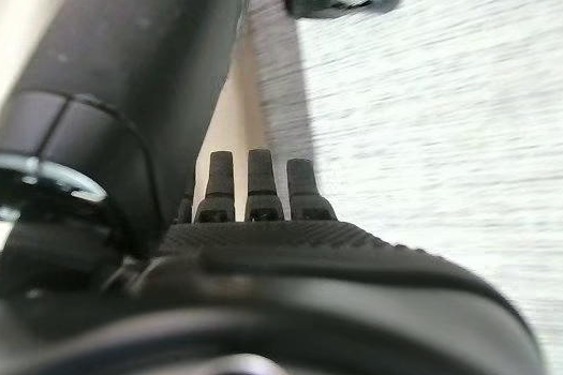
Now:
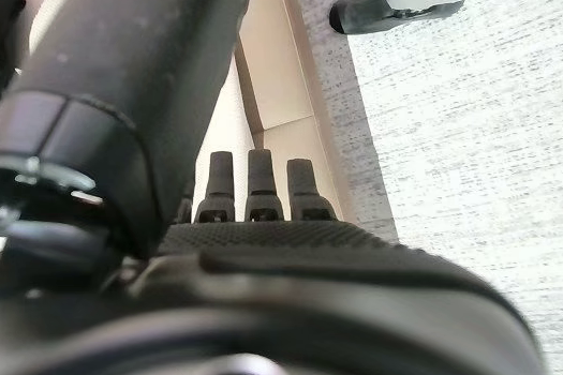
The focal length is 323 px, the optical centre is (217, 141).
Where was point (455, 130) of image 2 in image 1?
[380, 118]
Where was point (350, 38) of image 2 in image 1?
[300, 22]
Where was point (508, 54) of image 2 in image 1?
[434, 52]
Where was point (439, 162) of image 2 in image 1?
[363, 146]
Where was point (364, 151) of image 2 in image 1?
[302, 130]
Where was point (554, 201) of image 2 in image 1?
[459, 194]
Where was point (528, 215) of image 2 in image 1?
[434, 204]
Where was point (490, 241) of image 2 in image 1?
[400, 224]
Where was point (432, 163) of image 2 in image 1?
[358, 147]
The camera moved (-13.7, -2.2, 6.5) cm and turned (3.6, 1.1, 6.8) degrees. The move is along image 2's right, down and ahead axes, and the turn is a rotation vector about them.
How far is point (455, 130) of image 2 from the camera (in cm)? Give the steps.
In image 1: (380, 118)
Lens distortion: small
Without the rotation = (380, 118) rotated by (-3.6, -1.1, -6.8) degrees = (369, 120)
Parallax in x = 369 - 455 = -86 px
Pixels from centre = 369 - 217 = 152 px
Depth = (focal length * move right - pixels from centre * move ahead) / parallax = (323 * (-13.7) - 152 * 6.5) / (-86) = (-4425.1 - 988) / (-86) = -5413.1 / (-86) = 62.9 cm
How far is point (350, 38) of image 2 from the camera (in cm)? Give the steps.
In image 1: (300, 22)
Lens distortion: small
Without the rotation = (300, 22) rotated by (-3.6, -1.1, -6.8) degrees = (279, 37)
Parallax in x = 279 - 350 = -71 px
Pixels from centre = 279 - 217 = 62 px
Depth = (focal length * move right - pixels from centre * move ahead) / parallax = (323 * (-13.7) - 62 * 6.5) / (-71) = (-4425.1 - 403) / (-71) = -4828.1 / (-71) = 68.0 cm
